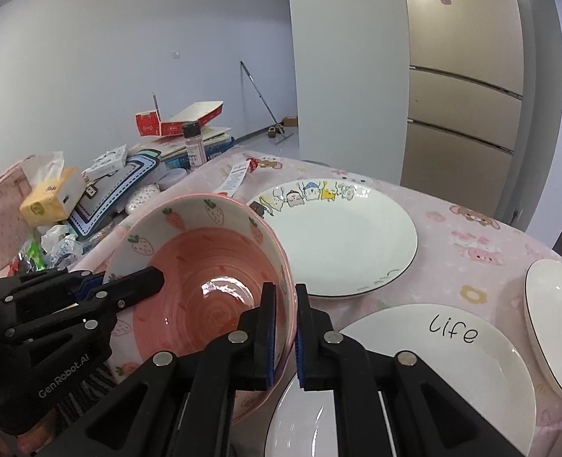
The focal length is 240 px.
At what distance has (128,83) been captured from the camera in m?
1.604

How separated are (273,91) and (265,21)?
1073mm

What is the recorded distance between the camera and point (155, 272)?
0.458 ft

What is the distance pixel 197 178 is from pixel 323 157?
5.430ft

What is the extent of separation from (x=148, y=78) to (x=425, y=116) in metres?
2.307

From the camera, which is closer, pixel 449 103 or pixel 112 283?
pixel 112 283

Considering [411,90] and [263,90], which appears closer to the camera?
[411,90]

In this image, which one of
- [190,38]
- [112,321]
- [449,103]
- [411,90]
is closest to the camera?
[112,321]

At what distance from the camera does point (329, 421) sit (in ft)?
0.404

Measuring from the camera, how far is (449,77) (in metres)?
0.649

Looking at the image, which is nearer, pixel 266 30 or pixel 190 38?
pixel 190 38

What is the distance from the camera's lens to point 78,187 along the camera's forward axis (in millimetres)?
321

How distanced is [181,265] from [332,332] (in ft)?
0.372

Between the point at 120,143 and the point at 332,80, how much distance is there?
192.0 centimetres

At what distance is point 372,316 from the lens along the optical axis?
0.159 metres

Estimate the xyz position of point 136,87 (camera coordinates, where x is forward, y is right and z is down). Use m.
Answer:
(1.681, -1.357, -1.321)

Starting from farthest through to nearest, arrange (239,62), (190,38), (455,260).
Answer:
(239,62) → (190,38) → (455,260)

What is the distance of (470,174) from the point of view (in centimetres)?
80.2

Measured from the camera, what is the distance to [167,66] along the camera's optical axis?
1.815 meters

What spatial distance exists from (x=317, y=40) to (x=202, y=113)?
1.324 m

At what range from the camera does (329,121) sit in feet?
5.483

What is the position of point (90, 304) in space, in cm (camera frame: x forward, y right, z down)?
(9.0, -9.7, 3.9)

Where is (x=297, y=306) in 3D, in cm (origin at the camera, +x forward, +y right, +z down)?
(9.5, 0.7, 3.2)
